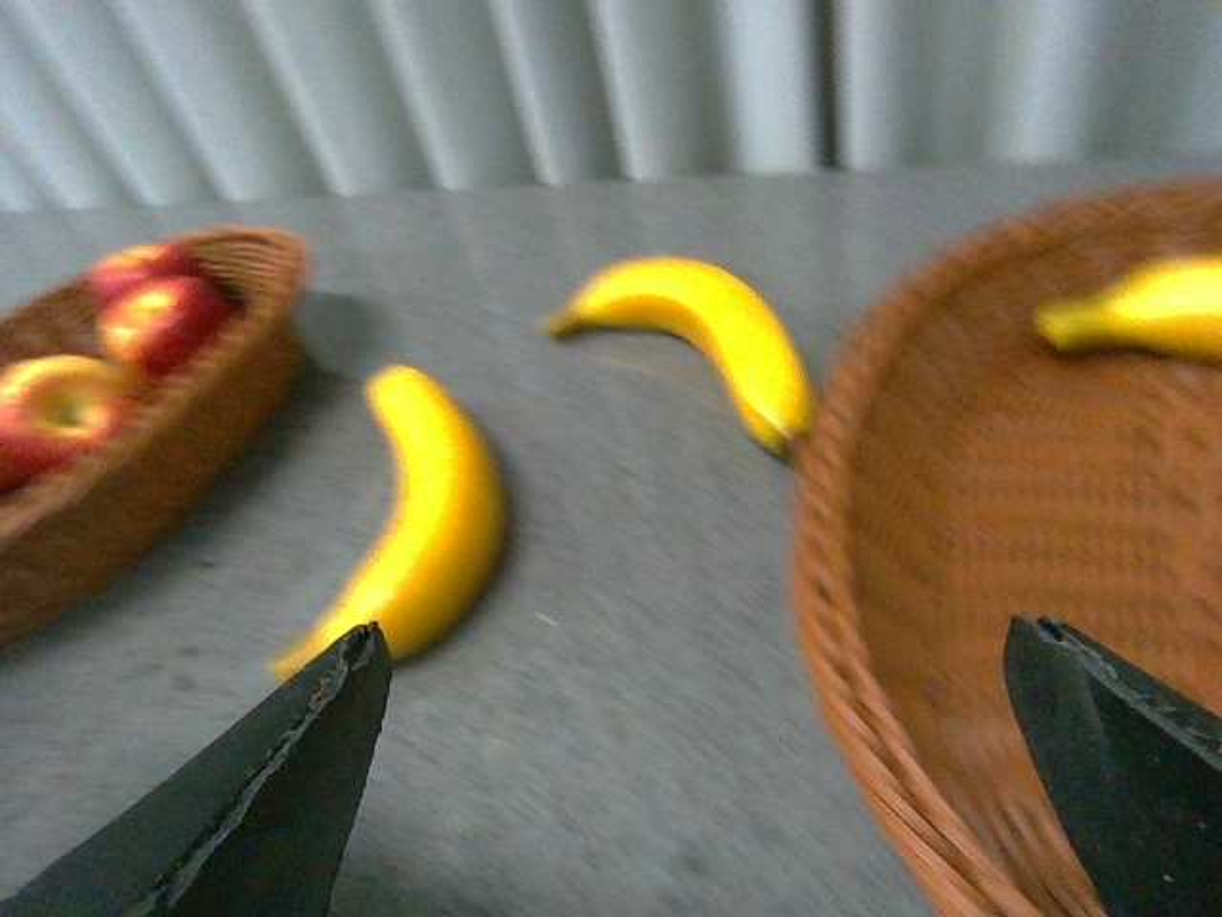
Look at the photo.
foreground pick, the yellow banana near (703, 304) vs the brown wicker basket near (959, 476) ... The brown wicker basket.
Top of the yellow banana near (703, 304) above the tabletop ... 1.5 inches.
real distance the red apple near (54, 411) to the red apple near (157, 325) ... 2.8 inches.
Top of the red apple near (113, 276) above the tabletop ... 3.3 inches.
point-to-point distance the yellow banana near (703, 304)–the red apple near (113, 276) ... 13.8 inches.
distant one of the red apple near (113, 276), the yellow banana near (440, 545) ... The red apple.
